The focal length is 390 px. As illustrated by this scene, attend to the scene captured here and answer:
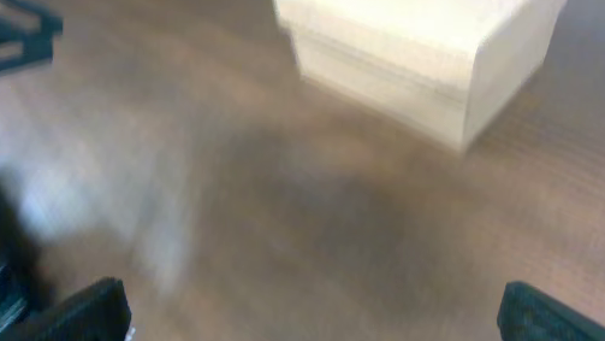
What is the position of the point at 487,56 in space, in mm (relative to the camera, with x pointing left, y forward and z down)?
(-119, 243, -73)

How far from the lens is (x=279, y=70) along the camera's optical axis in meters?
0.422

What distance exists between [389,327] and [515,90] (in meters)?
0.226

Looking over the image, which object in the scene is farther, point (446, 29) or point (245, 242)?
point (245, 242)

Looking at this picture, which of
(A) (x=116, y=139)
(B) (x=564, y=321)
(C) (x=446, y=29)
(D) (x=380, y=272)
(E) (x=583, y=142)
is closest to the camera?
(B) (x=564, y=321)

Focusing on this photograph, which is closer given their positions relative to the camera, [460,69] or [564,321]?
[564,321]

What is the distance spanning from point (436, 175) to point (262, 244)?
14.2 centimetres

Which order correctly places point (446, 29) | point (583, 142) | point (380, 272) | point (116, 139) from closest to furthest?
point (446, 29) → point (380, 272) → point (583, 142) → point (116, 139)

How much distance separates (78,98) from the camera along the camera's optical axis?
1.578 ft

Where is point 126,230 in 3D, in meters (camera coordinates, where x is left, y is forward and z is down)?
(0.148, 0.336, 0.051)

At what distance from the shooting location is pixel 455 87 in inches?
10.31

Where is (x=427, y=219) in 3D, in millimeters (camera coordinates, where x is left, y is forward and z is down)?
(-90, 277, 35)

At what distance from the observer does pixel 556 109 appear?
309 mm

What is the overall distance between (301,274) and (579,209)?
0.634 feet

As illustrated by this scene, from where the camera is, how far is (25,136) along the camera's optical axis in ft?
1.496

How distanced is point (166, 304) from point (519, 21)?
1.024 feet

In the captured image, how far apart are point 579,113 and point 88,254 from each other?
415mm

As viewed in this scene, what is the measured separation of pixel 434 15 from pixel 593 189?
162mm

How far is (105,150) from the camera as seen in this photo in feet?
1.341

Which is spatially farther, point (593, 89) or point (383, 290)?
point (593, 89)

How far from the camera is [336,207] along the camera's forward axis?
301 mm

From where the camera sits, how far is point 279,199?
1.044 feet

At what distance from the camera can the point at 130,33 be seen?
55.8 cm
